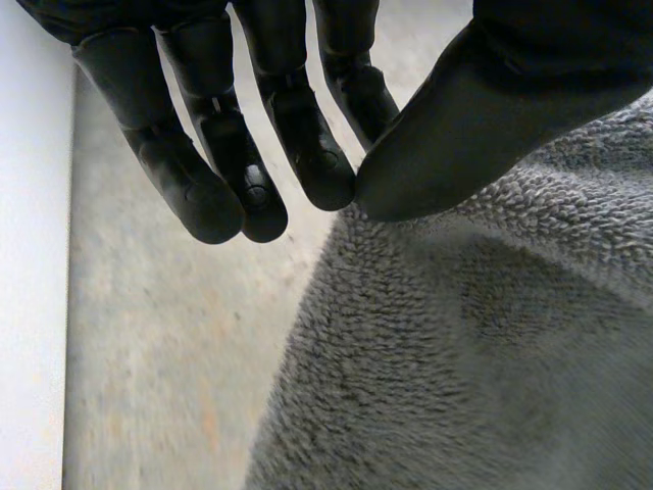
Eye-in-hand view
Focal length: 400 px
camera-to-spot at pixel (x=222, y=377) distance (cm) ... 63.6
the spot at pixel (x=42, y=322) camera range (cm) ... 65.3
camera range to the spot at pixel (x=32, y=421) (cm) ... 58.3
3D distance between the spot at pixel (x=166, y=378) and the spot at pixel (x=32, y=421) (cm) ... 19.0
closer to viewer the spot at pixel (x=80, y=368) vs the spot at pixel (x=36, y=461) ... spot at pixel (x=36, y=461)
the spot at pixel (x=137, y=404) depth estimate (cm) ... 62.2
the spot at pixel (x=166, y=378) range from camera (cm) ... 64.3
